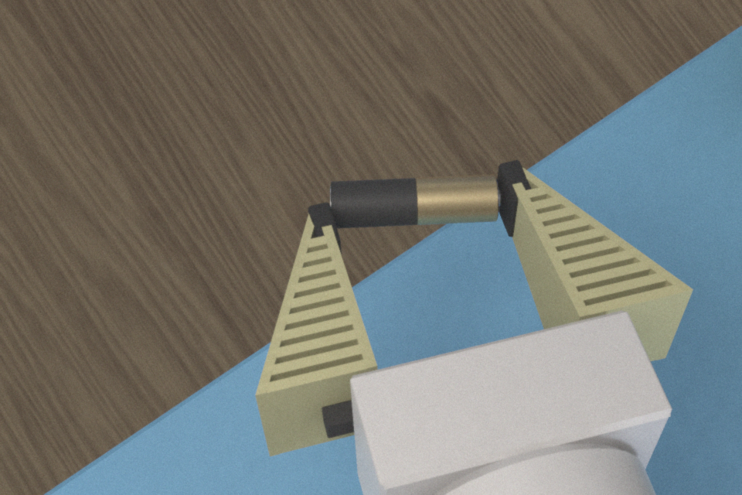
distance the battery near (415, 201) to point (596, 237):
0.05 meters
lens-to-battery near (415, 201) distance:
0.33 meters
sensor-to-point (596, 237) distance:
0.31 meters
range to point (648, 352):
0.32 meters
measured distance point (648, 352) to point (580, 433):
0.07 meters
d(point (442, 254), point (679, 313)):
0.16 meters
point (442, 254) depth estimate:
0.46 meters
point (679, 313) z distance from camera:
0.30 meters
